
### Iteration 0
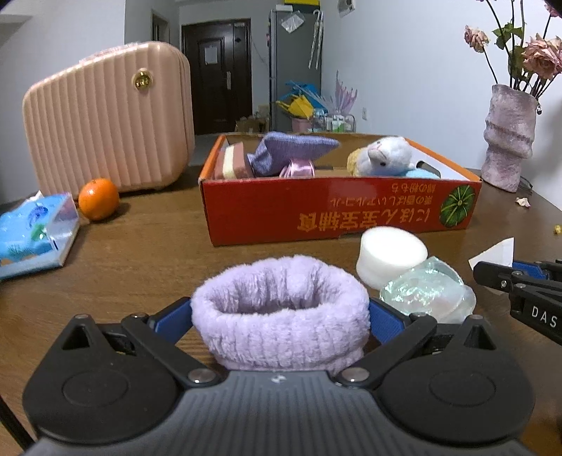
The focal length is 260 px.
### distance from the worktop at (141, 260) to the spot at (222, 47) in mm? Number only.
4666

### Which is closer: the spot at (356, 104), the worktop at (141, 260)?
worktop at (141, 260)


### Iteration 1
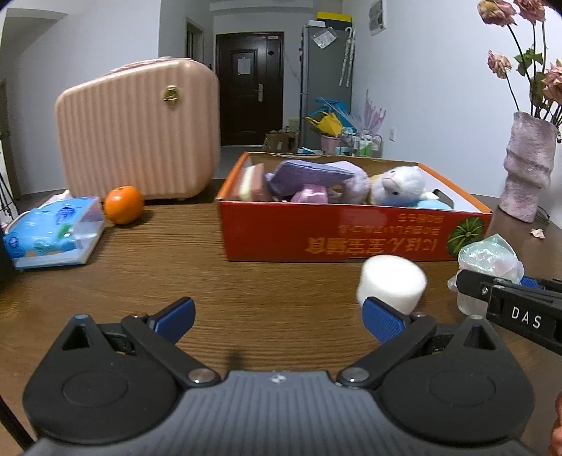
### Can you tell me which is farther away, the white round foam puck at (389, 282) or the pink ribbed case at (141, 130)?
pink ribbed case

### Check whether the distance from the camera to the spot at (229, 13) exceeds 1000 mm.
Yes

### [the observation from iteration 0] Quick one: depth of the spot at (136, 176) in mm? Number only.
354

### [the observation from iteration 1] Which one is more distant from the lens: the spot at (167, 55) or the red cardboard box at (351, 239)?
spot at (167, 55)

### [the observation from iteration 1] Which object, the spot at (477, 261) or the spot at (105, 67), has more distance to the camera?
spot at (105, 67)

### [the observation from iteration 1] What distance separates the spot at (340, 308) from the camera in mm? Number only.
223

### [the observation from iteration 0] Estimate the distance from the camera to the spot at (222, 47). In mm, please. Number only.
3540

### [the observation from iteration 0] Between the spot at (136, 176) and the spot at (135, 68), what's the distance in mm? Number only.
165

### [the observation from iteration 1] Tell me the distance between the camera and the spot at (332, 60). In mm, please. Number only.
2370

